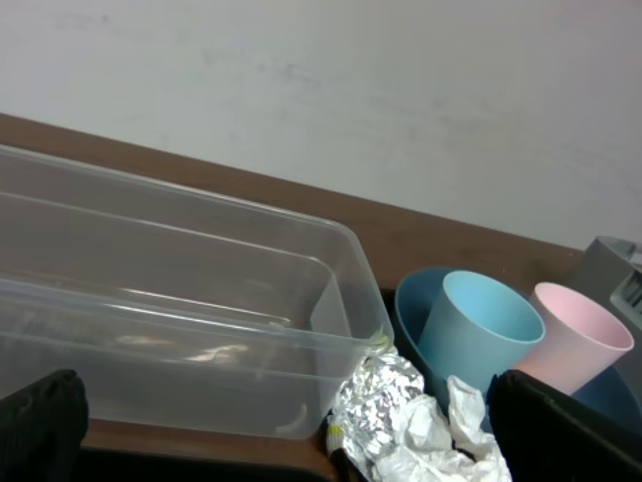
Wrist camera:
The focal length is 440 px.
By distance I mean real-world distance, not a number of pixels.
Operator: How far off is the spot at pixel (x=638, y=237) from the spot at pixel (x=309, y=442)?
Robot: 30.1 inches or so.
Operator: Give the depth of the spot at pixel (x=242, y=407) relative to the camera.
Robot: I'd estimate 9.8 inches.
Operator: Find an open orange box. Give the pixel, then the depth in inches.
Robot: This photo doesn't show any open orange box.
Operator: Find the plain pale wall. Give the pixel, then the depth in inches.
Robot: (x=392, y=93), 22.9 inches
